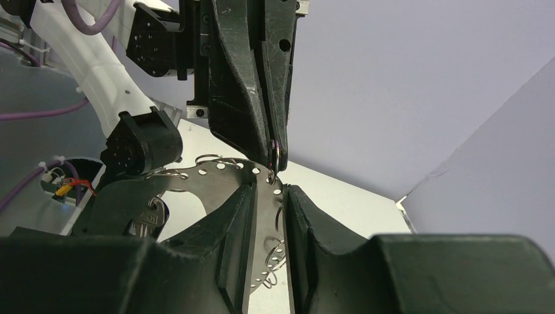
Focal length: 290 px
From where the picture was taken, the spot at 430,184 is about 0.868 m away.
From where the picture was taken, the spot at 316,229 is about 0.086 m away.
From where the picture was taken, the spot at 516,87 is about 0.717 m away.
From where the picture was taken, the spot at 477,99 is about 0.730 m away.
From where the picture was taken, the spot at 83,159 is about 0.451 m away.
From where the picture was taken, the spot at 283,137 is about 0.149 m away.
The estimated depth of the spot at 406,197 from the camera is 0.939 m.
